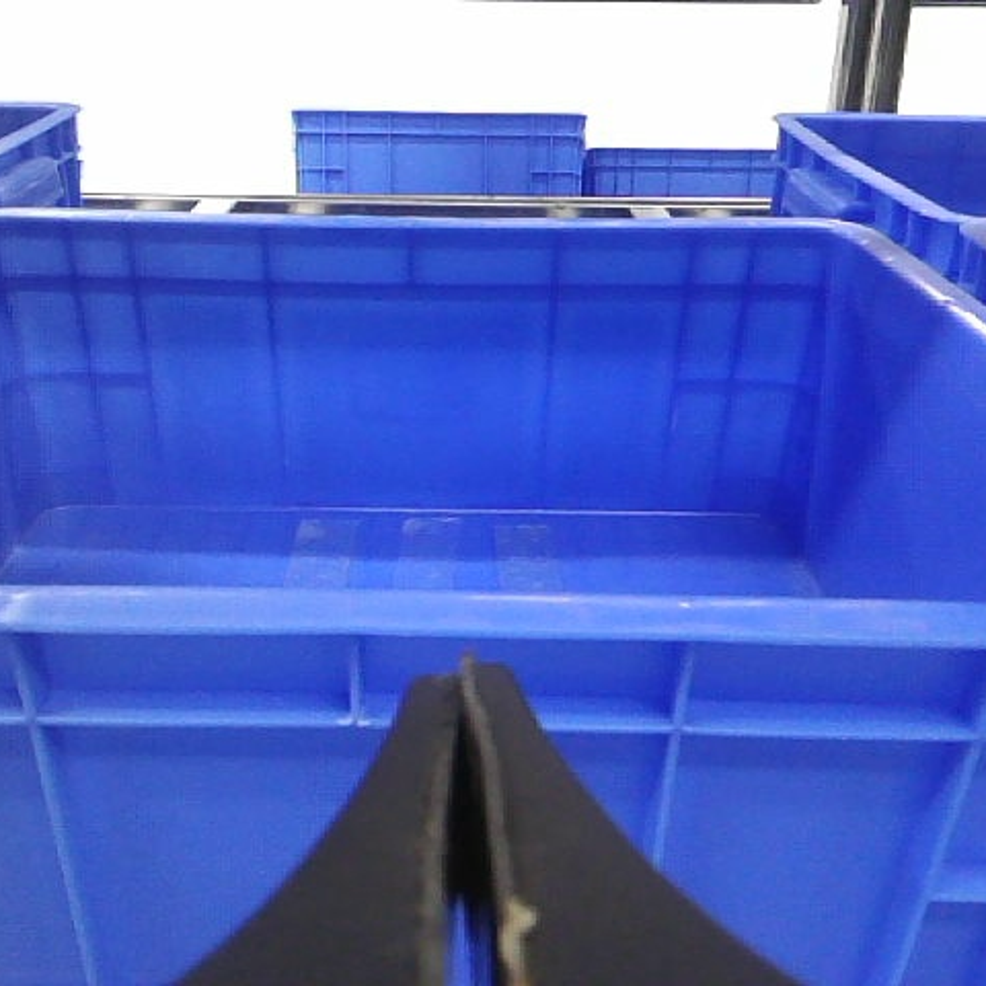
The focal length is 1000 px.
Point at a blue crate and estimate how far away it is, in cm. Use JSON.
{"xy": [350, 153], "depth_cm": 135.9}
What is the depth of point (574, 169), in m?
1.362
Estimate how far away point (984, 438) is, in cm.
33.8
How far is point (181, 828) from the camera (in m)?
0.232
